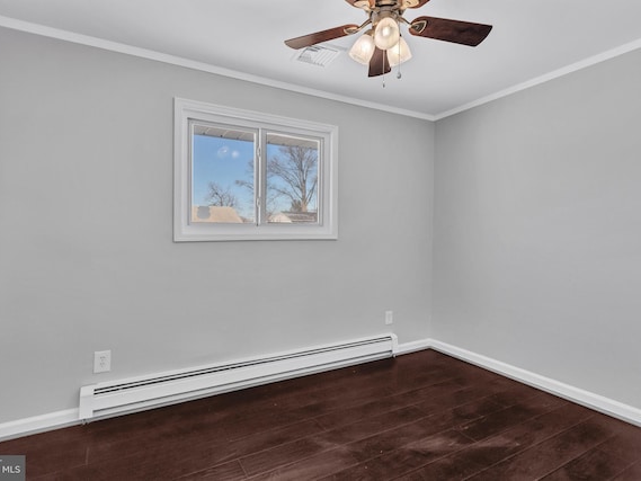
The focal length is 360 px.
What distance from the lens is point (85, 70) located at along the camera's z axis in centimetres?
220

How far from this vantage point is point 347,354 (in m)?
3.14

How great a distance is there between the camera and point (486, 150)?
10.7 feet

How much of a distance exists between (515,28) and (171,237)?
2522 mm

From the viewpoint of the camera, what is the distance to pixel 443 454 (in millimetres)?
1964

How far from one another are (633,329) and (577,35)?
187cm

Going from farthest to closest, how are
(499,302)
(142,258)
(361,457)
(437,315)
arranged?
(437,315) → (499,302) → (142,258) → (361,457)

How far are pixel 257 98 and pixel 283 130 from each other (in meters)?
0.32

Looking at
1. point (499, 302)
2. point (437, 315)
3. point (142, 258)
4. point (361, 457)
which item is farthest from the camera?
point (437, 315)

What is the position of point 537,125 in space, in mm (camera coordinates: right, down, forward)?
(1691, -896, 2873)

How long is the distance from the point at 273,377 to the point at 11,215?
2.04m

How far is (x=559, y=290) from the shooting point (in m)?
2.75

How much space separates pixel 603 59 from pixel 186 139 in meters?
2.89

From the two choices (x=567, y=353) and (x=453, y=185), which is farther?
(x=453, y=185)

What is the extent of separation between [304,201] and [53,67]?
1.93 metres

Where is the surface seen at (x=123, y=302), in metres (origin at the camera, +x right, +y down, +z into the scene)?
(-1.31, 0.41, 2.34)

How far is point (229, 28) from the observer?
84.2 inches

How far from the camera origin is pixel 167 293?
8.13ft

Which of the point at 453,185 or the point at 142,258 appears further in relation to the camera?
the point at 453,185

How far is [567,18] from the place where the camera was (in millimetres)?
2062

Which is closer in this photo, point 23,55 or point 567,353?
point 23,55

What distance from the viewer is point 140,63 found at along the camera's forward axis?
2.36 metres

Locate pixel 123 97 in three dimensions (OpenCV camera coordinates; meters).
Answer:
(-1.29, -0.94, 2.31)
